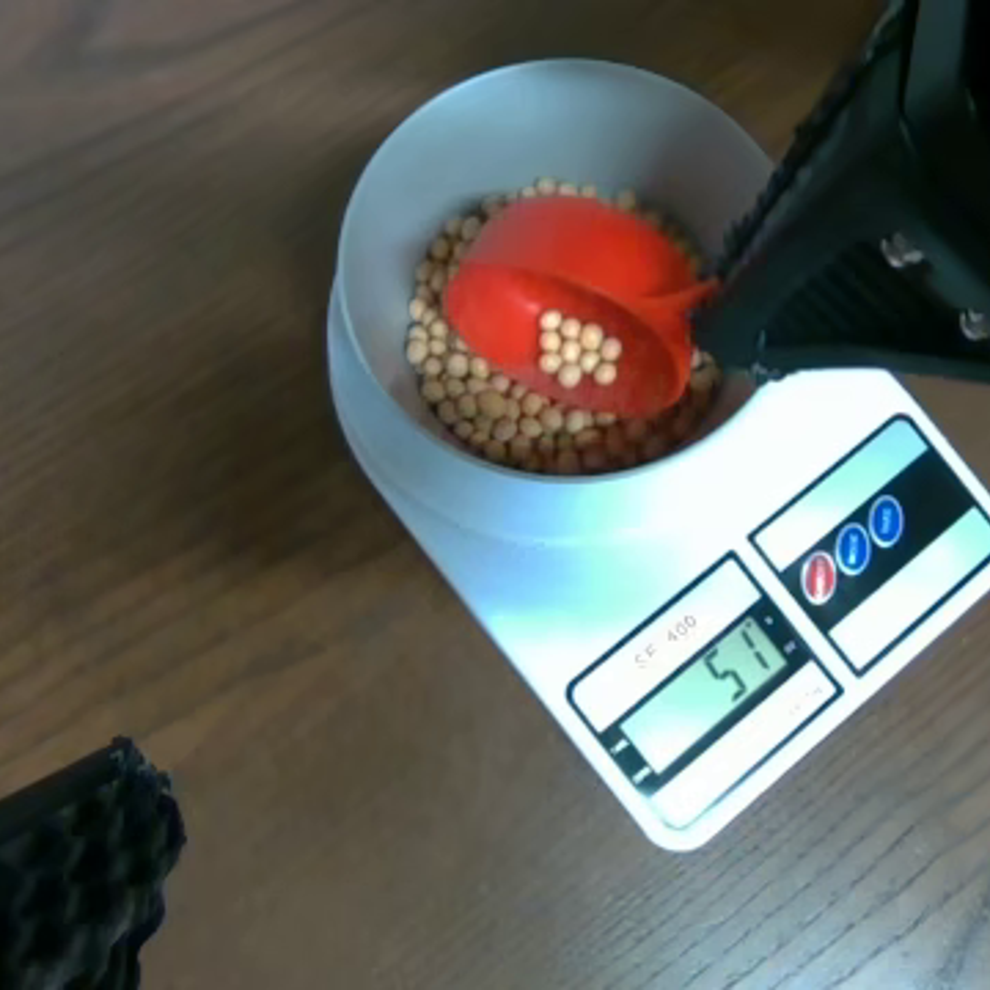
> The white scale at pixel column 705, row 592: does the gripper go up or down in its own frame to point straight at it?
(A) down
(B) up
A
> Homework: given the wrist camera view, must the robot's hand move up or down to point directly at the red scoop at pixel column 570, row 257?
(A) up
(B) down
A
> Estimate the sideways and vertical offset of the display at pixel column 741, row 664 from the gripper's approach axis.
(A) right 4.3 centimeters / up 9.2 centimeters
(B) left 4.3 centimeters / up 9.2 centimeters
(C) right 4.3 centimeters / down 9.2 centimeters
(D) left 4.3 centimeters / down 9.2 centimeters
C
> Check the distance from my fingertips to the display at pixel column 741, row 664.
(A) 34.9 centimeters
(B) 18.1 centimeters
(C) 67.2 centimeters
B
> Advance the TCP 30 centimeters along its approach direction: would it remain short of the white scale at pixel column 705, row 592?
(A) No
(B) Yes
A
